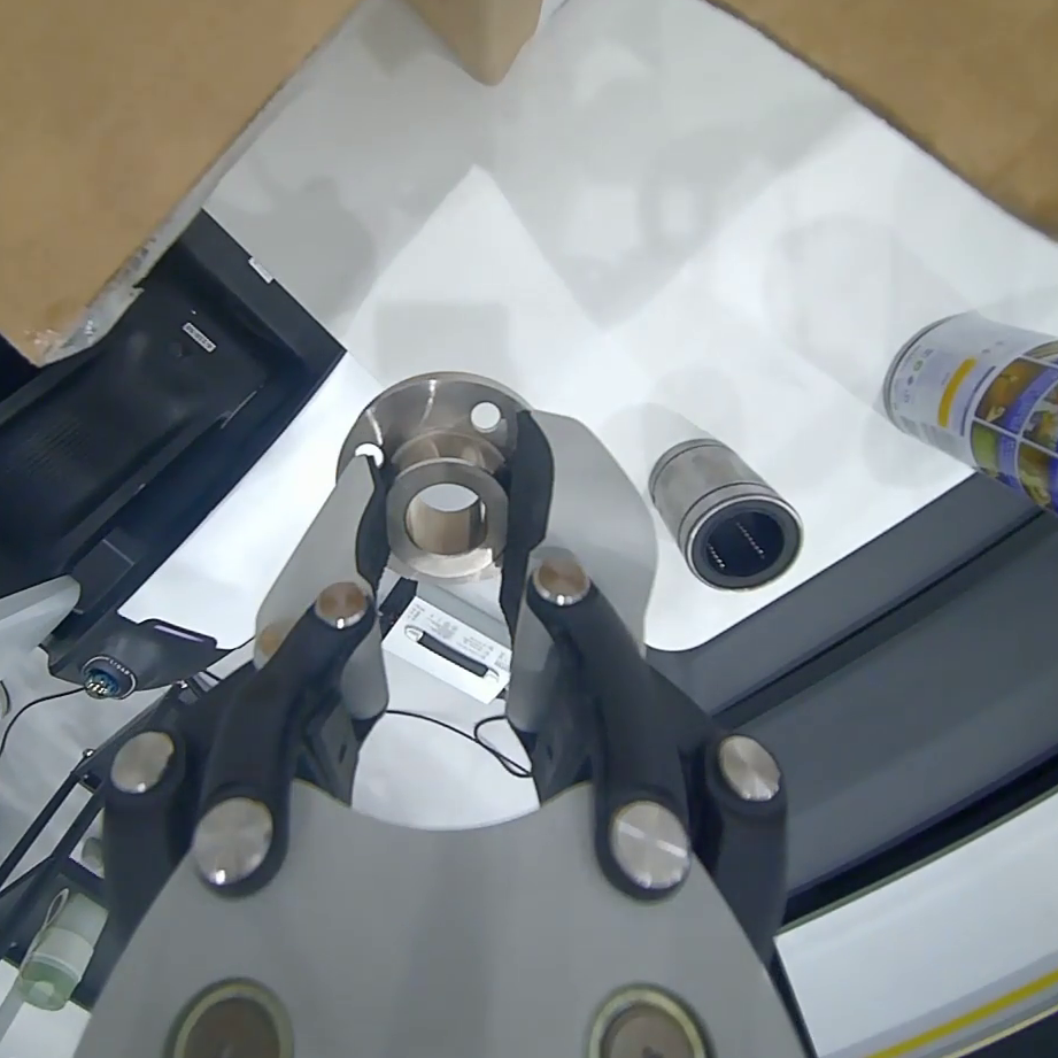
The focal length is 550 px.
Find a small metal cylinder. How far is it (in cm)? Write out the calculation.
Pixel: (730, 522)
Endpoints: (660, 458), (778, 576)
Size in pixels = sqrt((778 - 660)**2 + (576 - 458)**2) = 167 px
Real size ~ 8.2 cm
Distance = focal length * real size / size in pixels = 550 * 8.2 / 167 = 27.0 cm
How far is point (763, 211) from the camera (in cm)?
25.1
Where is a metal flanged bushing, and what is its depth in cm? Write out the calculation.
Pixel: (439, 437)
Endpoints: (412, 577), (439, 374)
Size in pixels = sqrt((439 - 412)**2 + (577 - 374)**2) = 205 px
Real size ~ 4.9 cm
Distance = focal length * real size / size in pixels = 550 * 4.9 / 205 = 13.1 cm
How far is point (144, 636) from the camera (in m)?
0.660
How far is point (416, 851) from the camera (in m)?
0.058
